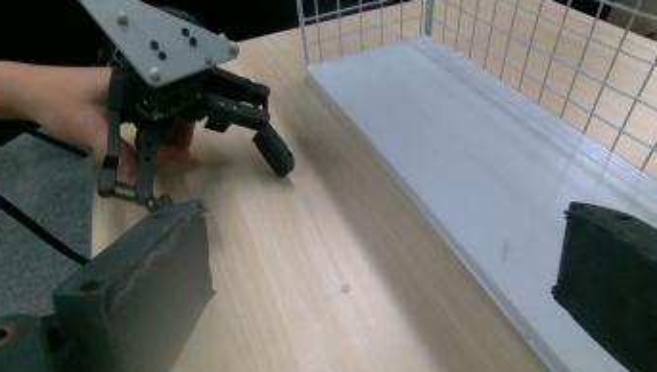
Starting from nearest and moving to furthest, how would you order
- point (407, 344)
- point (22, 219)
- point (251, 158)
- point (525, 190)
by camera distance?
point (407, 344), point (525, 190), point (251, 158), point (22, 219)

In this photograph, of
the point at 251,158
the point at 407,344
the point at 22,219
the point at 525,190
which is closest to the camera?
the point at 407,344

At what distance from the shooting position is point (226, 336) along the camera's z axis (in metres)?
0.24

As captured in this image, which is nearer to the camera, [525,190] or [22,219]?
[525,190]

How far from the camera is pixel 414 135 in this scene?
0.35 m

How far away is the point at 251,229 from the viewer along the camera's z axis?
11.96 inches

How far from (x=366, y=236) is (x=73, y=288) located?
235mm

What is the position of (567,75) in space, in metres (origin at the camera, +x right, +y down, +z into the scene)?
(0.244, -0.112, 0.413)

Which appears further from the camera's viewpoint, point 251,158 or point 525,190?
point 251,158

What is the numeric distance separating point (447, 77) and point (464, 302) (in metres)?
0.25

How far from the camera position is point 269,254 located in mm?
285

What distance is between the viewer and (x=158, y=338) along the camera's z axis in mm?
75

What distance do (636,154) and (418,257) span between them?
7.94 inches

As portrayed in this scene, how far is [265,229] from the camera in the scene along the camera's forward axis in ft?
0.99

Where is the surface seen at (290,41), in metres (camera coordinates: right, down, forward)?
(-0.048, -0.186, 0.541)

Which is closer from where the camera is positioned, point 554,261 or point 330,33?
point 554,261

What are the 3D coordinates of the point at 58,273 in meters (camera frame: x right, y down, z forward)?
(-0.752, 0.244, 1.186)

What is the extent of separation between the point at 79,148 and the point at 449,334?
1.70 meters

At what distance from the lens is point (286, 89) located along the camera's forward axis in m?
0.45

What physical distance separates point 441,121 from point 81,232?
1.26 meters

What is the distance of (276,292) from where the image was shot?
262 millimetres

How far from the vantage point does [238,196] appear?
33.2 cm

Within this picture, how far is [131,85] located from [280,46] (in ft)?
0.94
